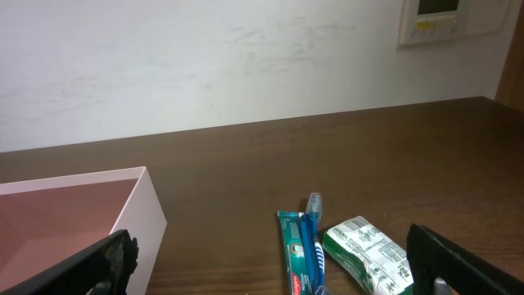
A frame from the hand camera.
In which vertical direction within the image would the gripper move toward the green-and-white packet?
Down
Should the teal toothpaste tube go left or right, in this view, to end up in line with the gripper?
Left
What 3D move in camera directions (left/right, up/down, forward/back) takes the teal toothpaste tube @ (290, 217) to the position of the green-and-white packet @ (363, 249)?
Right 6.2cm; down 1.1cm; back 7.4cm
